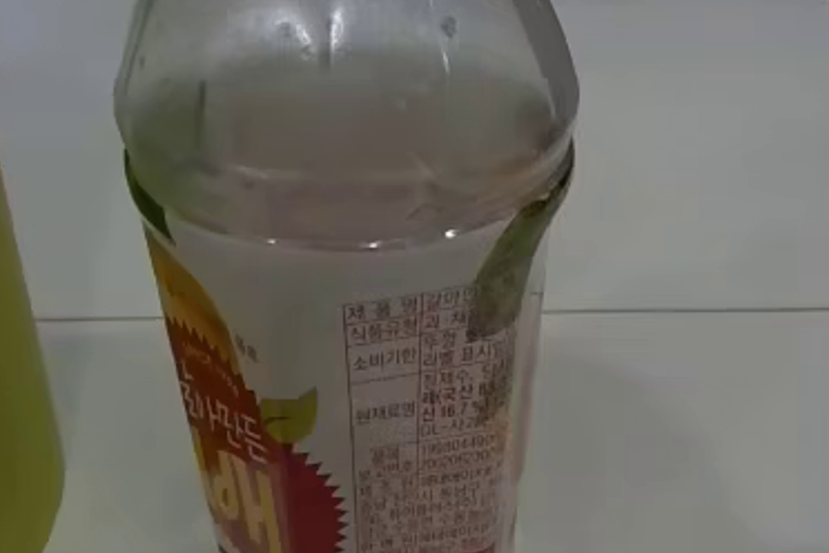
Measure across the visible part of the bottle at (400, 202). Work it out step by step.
Real size ≈ 5.9 cm
Edge pixels: (134, 202), (562, 202)
Size in pixels = 562 − 134 = 428 px
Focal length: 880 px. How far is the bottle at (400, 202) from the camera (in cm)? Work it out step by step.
Distance from the camera = focal length × real size ÷ size in pixels = 880 × 5.9 ÷ 428 = 12.1 cm
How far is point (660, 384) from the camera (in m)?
0.308
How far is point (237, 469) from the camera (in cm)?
15.0
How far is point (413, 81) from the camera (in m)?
0.104
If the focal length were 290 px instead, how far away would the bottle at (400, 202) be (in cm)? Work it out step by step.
Distance from the camera = focal length × real size ÷ size in pixels = 290 × 5.9 ÷ 428 = 4.0 cm
